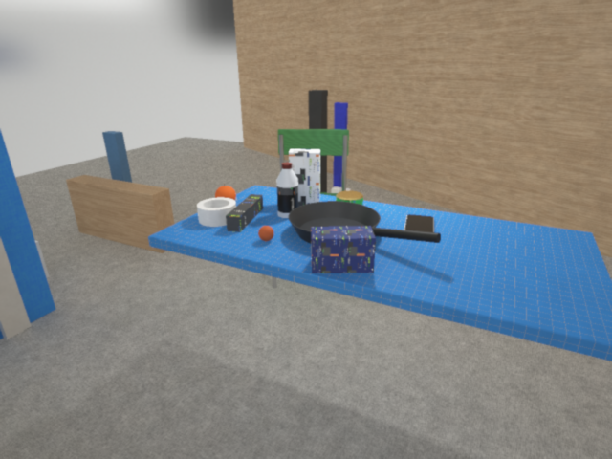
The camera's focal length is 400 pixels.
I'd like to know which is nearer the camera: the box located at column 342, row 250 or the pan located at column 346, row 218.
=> The box.
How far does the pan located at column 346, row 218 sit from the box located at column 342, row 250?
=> 31 cm.
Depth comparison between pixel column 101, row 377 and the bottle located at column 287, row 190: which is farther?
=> Pixel column 101, row 377.
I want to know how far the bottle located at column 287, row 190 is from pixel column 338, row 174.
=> 165 cm.
